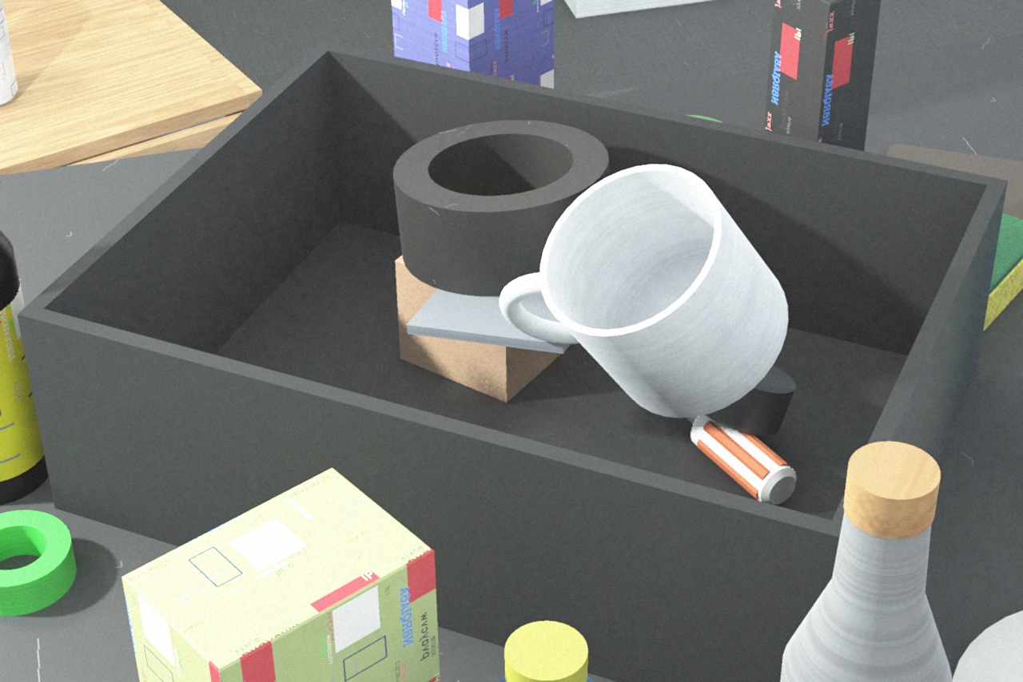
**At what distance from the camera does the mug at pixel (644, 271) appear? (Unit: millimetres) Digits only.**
942

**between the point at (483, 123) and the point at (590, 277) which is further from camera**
point at (483, 123)

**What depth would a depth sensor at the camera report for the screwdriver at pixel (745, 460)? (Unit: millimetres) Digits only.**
968

